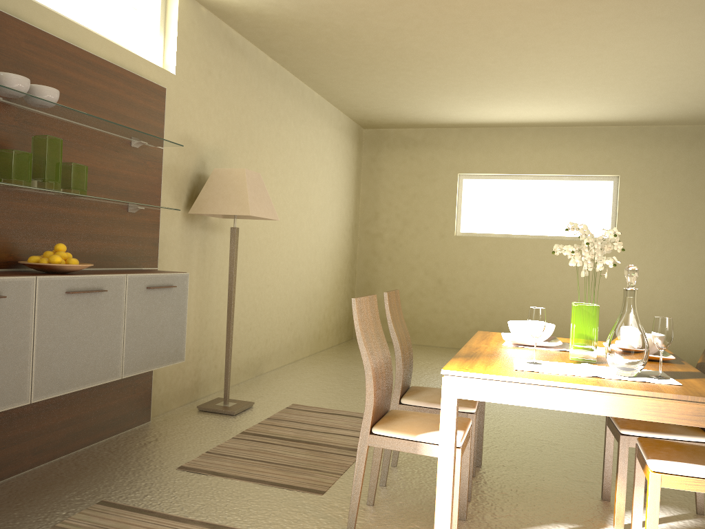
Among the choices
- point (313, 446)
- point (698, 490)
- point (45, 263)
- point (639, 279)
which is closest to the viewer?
point (698, 490)

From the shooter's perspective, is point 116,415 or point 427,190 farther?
point 427,190

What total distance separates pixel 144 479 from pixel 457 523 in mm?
1627

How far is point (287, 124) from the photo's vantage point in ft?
20.1

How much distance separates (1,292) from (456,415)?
6.29 ft

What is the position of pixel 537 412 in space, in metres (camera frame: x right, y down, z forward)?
(1.51, 1.20, 4.98)

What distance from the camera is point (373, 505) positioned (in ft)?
9.66

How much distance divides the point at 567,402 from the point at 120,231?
278 centimetres

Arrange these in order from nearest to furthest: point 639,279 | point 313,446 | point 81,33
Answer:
point 81,33 → point 313,446 → point 639,279

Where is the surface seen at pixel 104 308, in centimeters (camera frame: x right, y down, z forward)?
(-127, 22, 314)

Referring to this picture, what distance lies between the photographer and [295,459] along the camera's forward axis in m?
3.54

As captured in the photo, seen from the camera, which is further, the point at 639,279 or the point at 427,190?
the point at 427,190

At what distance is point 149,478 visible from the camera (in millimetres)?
3142

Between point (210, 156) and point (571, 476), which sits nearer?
point (571, 476)

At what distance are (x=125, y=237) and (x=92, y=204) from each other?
0.35 meters

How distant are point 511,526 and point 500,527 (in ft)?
0.20

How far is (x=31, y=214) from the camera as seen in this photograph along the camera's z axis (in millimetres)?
3084

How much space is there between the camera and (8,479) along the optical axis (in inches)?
119

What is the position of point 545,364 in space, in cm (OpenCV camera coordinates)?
(80, 41, 252)

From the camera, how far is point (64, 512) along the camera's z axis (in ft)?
8.86

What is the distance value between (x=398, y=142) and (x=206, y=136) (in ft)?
14.0

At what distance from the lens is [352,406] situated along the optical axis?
15.9 feet

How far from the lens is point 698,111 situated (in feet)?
22.3
